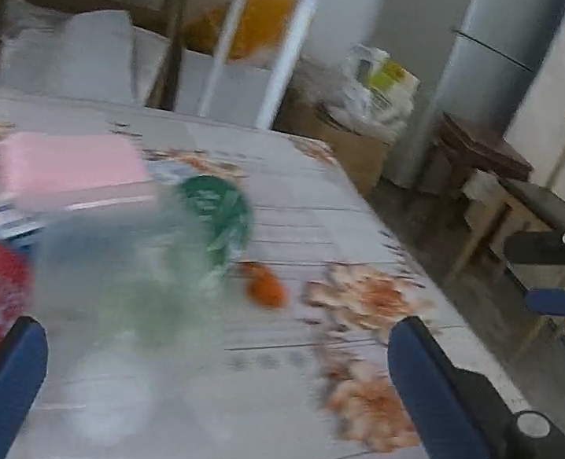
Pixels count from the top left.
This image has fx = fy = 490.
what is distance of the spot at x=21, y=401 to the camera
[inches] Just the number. 3.5
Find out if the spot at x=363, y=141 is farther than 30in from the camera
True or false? True.
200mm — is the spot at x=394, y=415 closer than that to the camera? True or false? False.
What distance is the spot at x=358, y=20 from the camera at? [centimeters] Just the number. 220.5
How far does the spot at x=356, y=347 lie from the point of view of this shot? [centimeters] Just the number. 36.8
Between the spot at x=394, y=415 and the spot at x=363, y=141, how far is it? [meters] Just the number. 1.463
